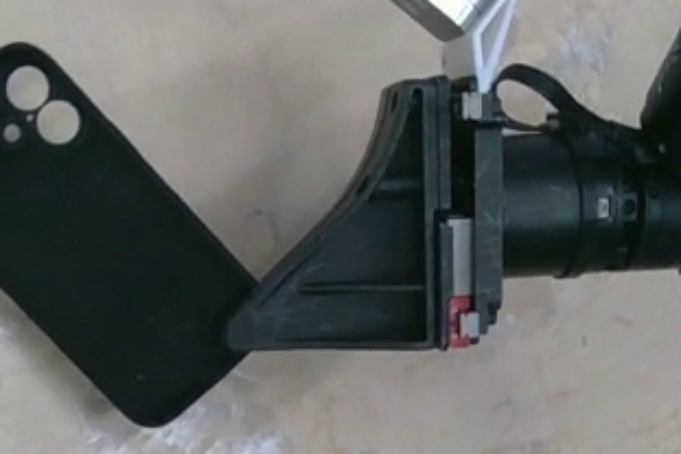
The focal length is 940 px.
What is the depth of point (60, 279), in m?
0.38
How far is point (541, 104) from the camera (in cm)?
50.8
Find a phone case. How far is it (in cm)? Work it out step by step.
Position in the image: (110, 264)
Opposite edges: (14, 302), (155, 173)
Size in pixels = sqrt((155 - 14)^2 + (302 - 173)^2) = 191 px
True size: about 7.7 cm
Depth = focal length * true size / size in pixels = 940 * 7.7 / 191 = 37.9 cm
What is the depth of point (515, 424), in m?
0.51
